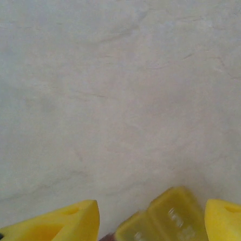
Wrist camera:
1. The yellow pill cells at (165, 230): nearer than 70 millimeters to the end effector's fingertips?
yes
